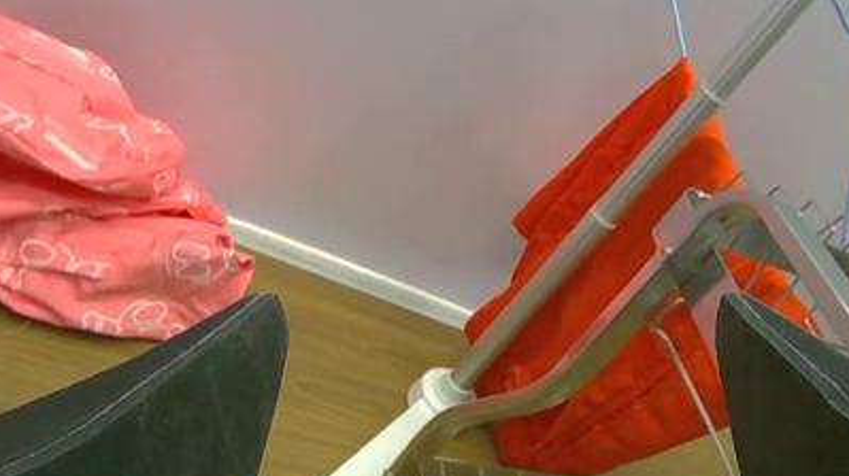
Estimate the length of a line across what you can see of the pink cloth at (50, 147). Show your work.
True span ≈ 19.6 cm
Edges: (21, 312), (69, 47)
Apparent span = √((69 - 21)² + (312 - 47)²) = 269 px
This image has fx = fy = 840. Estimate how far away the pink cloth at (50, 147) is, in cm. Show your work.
Depth = focal length · true span / apparent span = 840 · 19.6 / 269 = 61.2 cm
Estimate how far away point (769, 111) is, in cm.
78.9
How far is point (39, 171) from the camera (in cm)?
59.2
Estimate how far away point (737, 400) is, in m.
0.137
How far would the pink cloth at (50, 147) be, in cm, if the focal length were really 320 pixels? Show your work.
Depth = focal length · true span / apparent span = 320 · 19.6 / 269 = 23.3 cm
